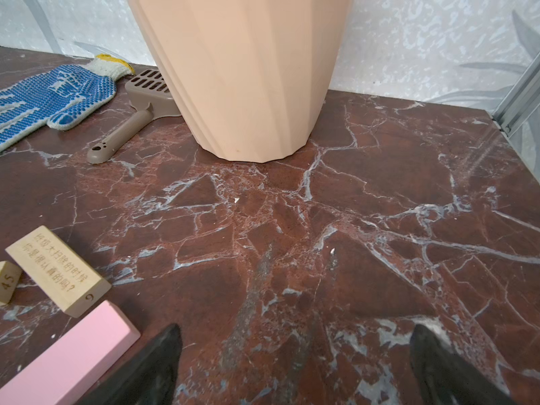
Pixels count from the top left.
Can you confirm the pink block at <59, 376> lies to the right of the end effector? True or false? False.
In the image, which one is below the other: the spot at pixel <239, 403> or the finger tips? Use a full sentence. In the image, the spot at pixel <239, 403> is below the finger tips.
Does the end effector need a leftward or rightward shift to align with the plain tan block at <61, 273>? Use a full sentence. The lateral correction needed for the plain tan block at <61, 273> is to the left.
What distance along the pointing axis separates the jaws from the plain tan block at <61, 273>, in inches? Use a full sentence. Looking down the gripper's axis, the fingertips are behind the plain tan block at <61, 273> by 2.4 inches.
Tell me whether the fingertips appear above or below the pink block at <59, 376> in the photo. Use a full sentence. In the photo, the fingertips are above the pink block at <59, 376>.
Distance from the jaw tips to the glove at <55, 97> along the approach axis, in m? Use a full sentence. The forward offset of the glove at <55, 97> from the gripper's fingertips along the tool axis is 0.266 meters.
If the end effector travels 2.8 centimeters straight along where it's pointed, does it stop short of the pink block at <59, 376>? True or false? False.
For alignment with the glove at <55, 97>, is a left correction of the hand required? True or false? True.
